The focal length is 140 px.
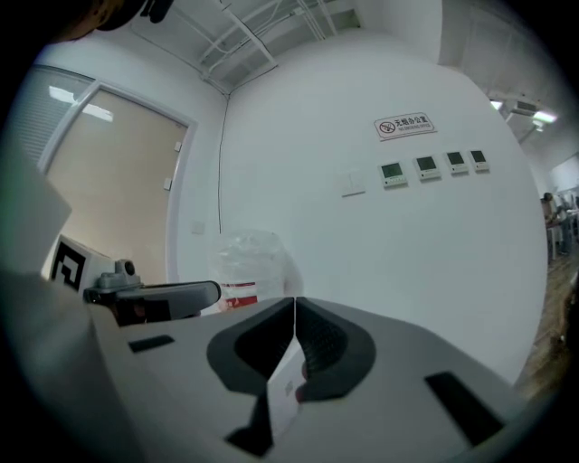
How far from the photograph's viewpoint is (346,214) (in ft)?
1.516

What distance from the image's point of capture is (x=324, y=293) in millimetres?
469

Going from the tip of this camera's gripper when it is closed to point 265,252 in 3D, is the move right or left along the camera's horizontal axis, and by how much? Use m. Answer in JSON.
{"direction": "left", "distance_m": 0.064}

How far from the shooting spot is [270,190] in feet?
2.160

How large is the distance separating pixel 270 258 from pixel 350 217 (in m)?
0.304

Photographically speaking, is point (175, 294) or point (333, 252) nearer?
point (175, 294)

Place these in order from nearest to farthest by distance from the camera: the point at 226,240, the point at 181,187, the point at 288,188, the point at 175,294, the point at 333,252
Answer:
the point at 175,294, the point at 226,240, the point at 333,252, the point at 288,188, the point at 181,187

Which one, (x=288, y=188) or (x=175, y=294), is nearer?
(x=175, y=294)

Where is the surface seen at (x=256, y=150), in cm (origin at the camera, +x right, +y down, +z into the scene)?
(-20.7, -50.2, 76.2)

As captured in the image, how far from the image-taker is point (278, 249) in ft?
1.465

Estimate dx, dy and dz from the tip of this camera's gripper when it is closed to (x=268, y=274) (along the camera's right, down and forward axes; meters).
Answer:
(-0.062, 0.085, 0.315)

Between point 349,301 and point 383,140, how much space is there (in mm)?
610

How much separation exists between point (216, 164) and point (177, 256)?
811mm

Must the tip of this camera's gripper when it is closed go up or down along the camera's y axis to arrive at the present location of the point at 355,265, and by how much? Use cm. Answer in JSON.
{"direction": "down", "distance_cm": 6.2}

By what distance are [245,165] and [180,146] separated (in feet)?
2.603

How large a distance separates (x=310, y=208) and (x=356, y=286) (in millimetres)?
334

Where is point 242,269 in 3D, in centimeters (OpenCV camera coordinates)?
(-13.9, 11.1, 38.4)

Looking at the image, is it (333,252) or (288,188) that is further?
(288,188)

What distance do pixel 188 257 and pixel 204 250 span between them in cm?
12.5

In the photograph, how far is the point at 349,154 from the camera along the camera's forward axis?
18.57 inches

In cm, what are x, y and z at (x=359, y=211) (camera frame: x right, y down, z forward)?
(24.1, -7.0, 44.0)

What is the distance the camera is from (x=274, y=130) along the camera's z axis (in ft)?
2.319

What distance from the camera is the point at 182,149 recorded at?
2.874 feet

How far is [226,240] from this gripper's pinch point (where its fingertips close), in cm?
33.5

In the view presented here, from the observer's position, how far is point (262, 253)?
38.2cm

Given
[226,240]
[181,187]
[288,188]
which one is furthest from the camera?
[181,187]

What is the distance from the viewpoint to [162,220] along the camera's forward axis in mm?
806
